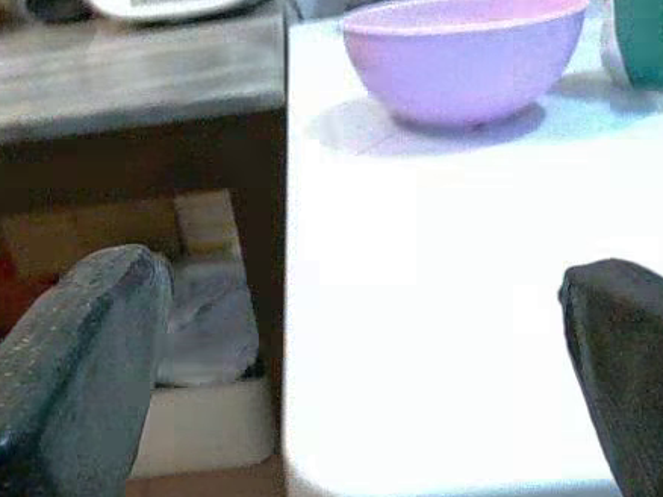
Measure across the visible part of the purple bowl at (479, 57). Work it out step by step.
Actual span ≈ 12.1 cm
Opposite edges: (353, 64), (573, 52)
Span in pixels = sqrt((573 - 353)^2 + (64 - 52)^2) = 220 px
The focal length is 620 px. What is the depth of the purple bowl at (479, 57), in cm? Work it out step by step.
Distance = focal length * actual span / span in pixels = 620 * 12.1 / 220 = 34.1 cm
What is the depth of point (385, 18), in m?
0.411
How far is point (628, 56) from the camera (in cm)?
38.7
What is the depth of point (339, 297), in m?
0.227
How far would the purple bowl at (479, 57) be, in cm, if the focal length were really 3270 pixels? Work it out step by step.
Distance = focal length * actual span / span in pixels = 3270 * 12.1 / 220 = 179.8 cm
